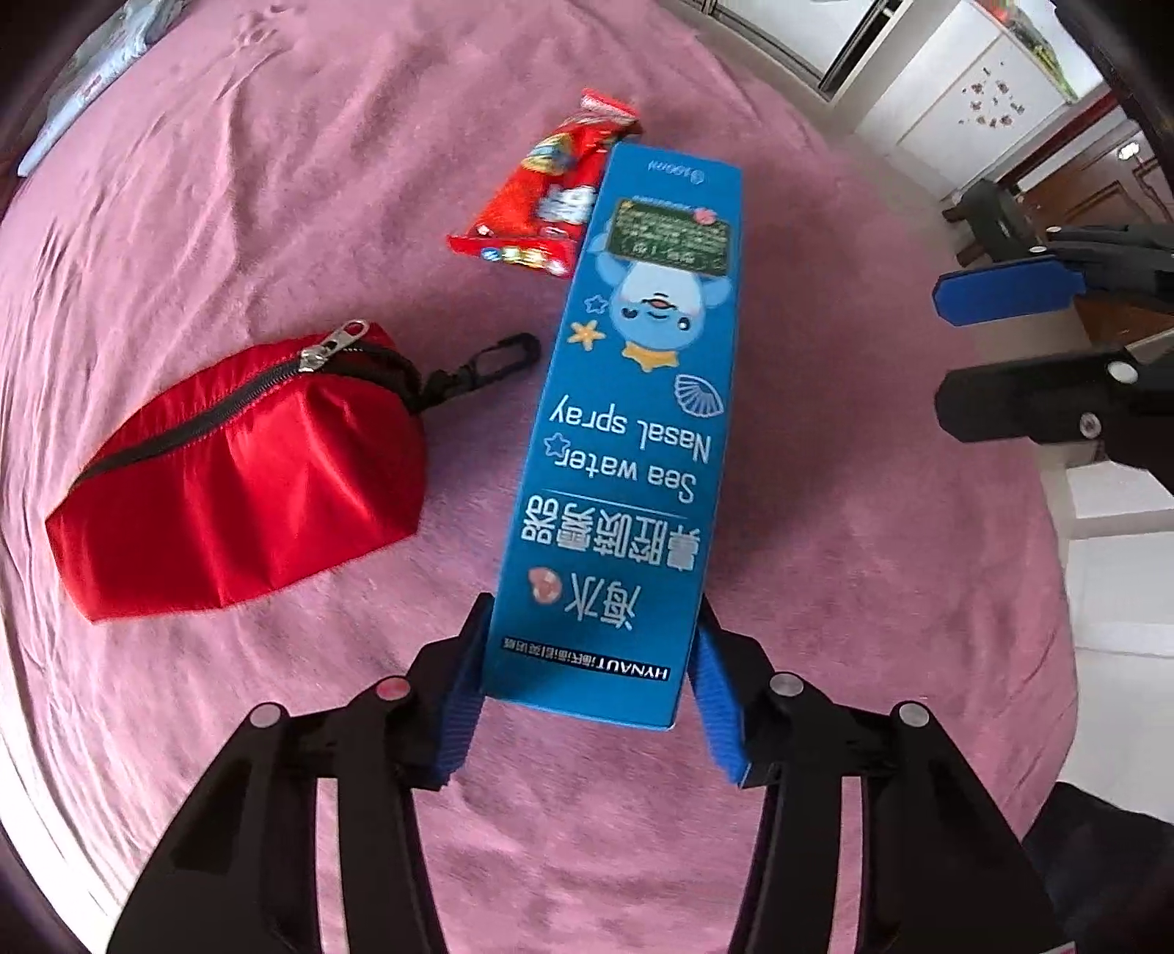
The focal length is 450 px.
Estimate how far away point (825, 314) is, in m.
0.176
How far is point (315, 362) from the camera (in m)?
0.114
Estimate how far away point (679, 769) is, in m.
0.143
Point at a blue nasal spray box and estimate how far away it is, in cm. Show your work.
Location: (632, 412)
Edges: (536, 416), (724, 455)
Span in the image = √((724 − 536)² + (455 − 416)²) = 192 px
Real span ≈ 4.5 cm
Depth = focal length × real span / span in the image = 450 × 4.5 / 192 = 10.5 cm
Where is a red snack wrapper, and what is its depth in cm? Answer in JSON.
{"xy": [547, 195], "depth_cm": 14.4}
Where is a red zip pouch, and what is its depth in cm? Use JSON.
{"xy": [235, 478], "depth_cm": 11.7}
